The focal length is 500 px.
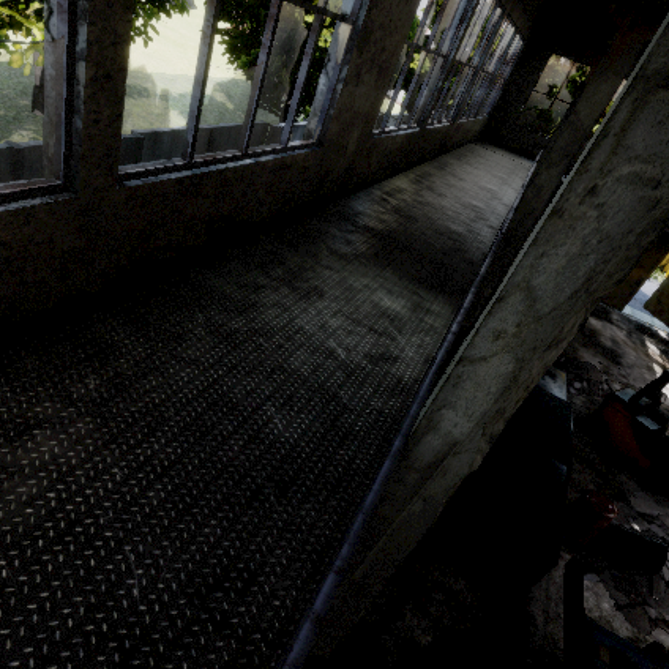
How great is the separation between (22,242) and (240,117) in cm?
3352

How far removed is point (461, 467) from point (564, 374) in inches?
368

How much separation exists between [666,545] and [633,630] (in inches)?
72.2

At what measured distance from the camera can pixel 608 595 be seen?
8.93 meters

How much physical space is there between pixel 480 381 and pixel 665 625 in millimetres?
8879

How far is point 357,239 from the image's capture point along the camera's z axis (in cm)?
723

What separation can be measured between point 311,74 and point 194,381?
779 inches

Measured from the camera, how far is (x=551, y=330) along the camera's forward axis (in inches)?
112

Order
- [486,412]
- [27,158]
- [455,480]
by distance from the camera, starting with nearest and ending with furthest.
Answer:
[486,412], [455,480], [27,158]

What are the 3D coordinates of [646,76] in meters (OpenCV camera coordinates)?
(1.27, -1.04, 2.37)

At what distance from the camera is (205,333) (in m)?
4.03

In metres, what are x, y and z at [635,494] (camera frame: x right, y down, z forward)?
(6.80, 3.75, 11.95)

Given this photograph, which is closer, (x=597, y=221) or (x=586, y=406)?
(x=597, y=221)

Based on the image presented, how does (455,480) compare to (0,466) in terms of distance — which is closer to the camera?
(0,466)

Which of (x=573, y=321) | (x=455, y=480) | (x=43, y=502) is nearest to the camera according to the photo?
(x=43, y=502)

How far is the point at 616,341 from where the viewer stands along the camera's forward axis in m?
20.5

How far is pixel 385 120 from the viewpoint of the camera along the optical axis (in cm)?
915

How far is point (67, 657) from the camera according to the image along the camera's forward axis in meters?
1.79

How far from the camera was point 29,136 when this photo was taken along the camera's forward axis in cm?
1868

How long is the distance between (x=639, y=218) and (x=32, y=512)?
10.4 feet

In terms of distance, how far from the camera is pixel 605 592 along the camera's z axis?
29.4 ft

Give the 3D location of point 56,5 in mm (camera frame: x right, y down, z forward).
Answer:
(-1496, -1730, 2765)

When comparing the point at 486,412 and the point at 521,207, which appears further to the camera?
the point at 521,207
